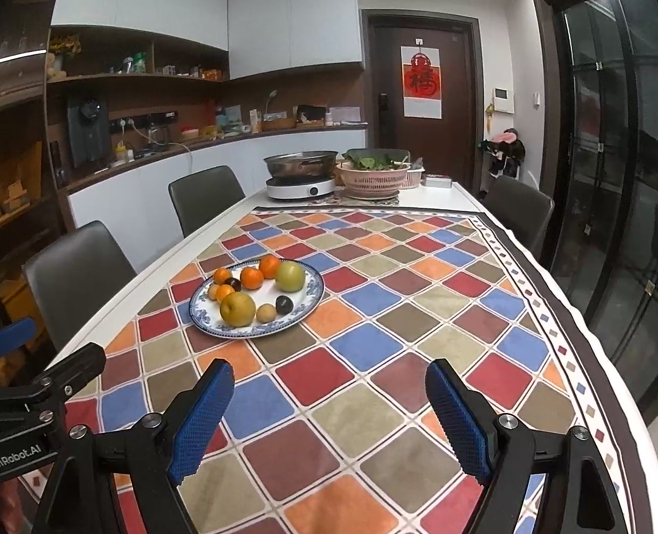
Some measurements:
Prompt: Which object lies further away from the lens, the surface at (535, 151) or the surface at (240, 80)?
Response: The farther one is the surface at (240, 80).

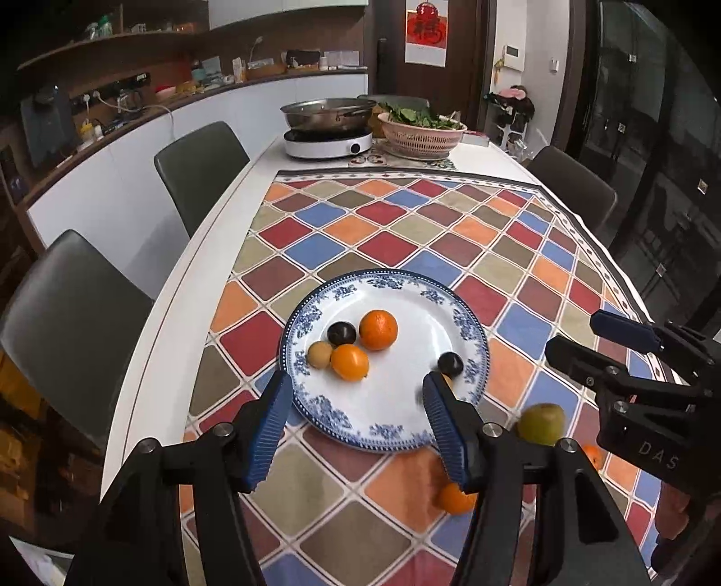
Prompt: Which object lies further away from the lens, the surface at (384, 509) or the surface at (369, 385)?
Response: The farther one is the surface at (369, 385).

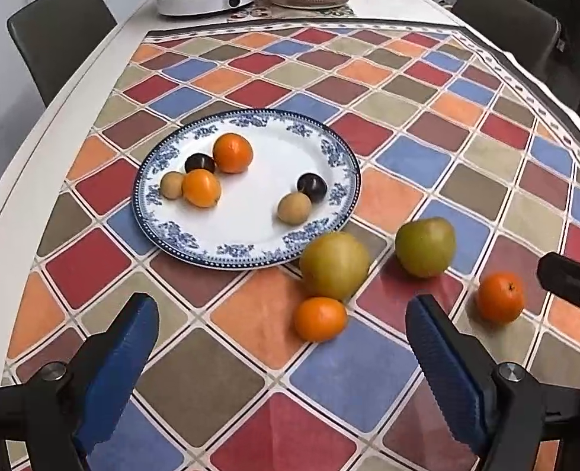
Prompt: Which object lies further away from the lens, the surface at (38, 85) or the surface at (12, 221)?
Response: The farther one is the surface at (38, 85).

